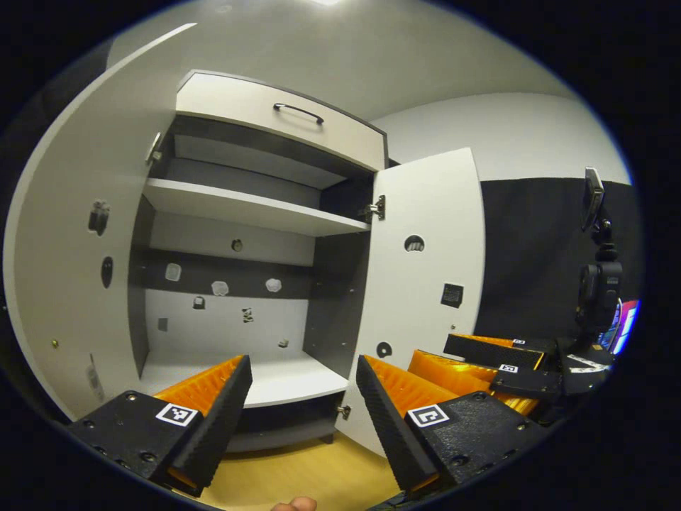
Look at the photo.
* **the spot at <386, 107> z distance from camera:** 52.3 inches
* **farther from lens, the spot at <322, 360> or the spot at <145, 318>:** The spot at <322, 360>
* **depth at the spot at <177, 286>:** 17.8 inches
